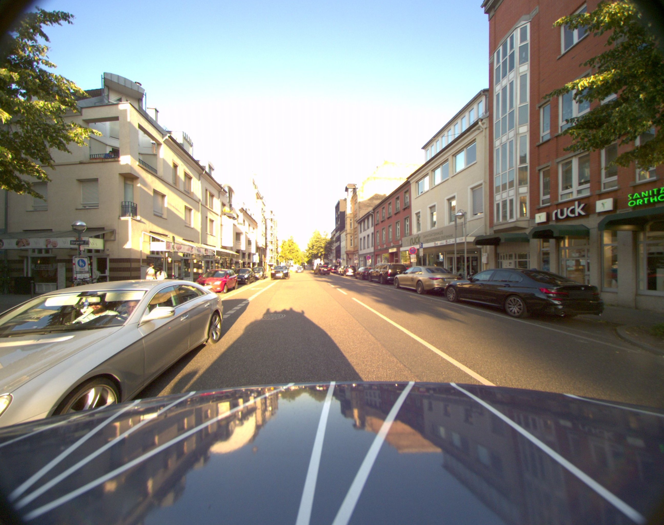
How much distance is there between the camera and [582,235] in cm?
856

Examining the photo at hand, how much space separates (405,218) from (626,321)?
18552 mm

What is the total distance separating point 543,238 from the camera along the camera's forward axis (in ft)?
30.9

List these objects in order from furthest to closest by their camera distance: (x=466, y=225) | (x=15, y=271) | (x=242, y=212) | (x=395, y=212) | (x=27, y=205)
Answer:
1. (x=242, y=212)
2. (x=395, y=212)
3. (x=15, y=271)
4. (x=466, y=225)
5. (x=27, y=205)

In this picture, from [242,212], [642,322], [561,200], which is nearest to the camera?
[642,322]

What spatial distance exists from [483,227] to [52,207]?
24924 mm

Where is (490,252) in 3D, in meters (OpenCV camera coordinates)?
(8.89, -0.72, 13.15)

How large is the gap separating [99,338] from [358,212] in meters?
43.9

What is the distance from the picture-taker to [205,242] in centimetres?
2271

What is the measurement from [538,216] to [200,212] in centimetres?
2424

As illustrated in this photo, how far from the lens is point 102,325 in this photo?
3419mm

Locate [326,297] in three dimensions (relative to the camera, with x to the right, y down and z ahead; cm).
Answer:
(-33, 156, 1128)

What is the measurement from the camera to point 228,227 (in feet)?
92.4

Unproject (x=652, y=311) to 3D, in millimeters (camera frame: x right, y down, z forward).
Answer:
(9759, 1419, 7131)

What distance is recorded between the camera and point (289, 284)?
66.3 ft

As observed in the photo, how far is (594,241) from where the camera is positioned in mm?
8453

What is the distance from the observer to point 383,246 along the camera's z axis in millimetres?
30959

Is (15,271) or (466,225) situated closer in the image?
(466,225)

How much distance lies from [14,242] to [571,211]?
25907 mm

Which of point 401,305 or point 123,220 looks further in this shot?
point 123,220

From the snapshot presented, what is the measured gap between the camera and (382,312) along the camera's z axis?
7.71 metres

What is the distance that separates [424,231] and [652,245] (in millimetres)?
13540

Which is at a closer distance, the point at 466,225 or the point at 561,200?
the point at 561,200
